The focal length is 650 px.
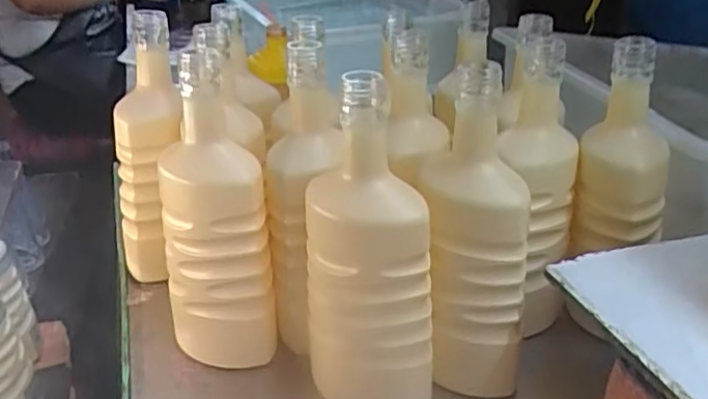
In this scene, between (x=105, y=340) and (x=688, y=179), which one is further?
(x=105, y=340)

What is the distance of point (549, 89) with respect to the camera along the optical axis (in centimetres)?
51.1

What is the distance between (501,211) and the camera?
438mm

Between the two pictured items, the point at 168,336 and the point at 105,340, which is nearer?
the point at 168,336

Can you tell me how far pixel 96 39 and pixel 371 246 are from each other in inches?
40.62

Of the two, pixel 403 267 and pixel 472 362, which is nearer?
pixel 403 267

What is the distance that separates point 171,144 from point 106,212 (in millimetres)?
851

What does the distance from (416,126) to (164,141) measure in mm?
217

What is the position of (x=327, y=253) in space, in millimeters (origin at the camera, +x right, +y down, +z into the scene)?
(-18, 37, 451)

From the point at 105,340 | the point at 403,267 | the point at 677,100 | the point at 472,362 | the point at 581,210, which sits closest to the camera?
the point at 403,267

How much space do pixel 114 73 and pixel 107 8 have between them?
128mm

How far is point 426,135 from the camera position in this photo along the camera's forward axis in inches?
20.72

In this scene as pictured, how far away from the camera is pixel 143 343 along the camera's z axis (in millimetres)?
577

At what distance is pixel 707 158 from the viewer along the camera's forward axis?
20.43 inches

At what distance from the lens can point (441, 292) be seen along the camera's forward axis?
0.481 metres

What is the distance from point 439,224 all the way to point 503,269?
57 mm

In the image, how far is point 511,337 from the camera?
48.1 centimetres

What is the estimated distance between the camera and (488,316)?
0.475 m

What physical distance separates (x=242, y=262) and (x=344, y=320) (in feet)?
0.318

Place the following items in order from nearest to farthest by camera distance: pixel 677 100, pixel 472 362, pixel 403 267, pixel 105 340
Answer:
pixel 403 267
pixel 472 362
pixel 677 100
pixel 105 340

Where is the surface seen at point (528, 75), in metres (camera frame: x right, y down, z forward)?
(0.139, -0.100, 0.513)

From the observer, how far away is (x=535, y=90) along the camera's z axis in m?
0.518

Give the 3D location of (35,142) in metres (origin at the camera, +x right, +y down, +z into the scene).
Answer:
(-0.695, -0.125, 1.467)
